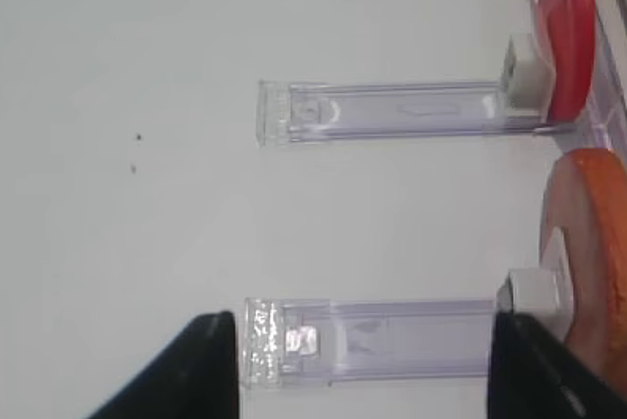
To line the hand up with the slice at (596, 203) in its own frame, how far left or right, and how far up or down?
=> right 0.078 metres, then down 0.034 metres
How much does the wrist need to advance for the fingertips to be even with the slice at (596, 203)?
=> 0.127 metres
